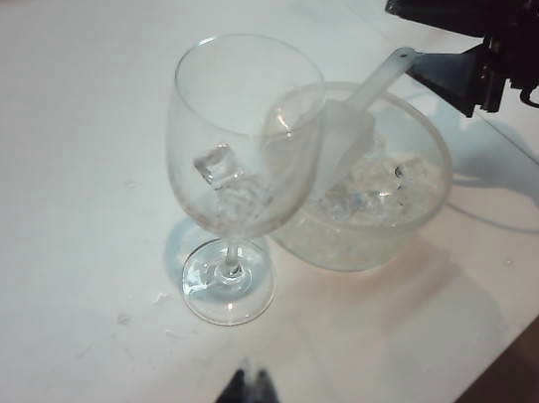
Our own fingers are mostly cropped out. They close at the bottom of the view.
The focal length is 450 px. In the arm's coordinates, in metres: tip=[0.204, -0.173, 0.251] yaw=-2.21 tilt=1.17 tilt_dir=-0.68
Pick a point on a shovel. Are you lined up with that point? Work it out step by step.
Shovel: pixel (349, 125)
Going straight down, the gripper lands: below the image
Gap right in the image ≈ 0.070 m
Gap up in the image ≈ 0.268 m
Image right, in the arm's axes = (cos(yaw), sin(yaw)) = (cos(-2.21), sin(-2.21)) = (-0.597, -0.803)
Image up, in the arm's axes = (-sin(yaw), cos(yaw)) = (0.803, -0.597)
Move = gap right × image right + gap up × image up = 0.070 × (-0.597, -0.803) + 0.268 × (0.803, -0.597) = (0.173, -0.216) m
Target = tip + move = (0.204, -0.173) + (0.173, -0.216) = (0.377, -0.389) m
Distance to move = √(0.173² + (-0.216)²) = 0.277 m
Lined up (within 0.02 m)? 0.277 ≥ 0.02, so no
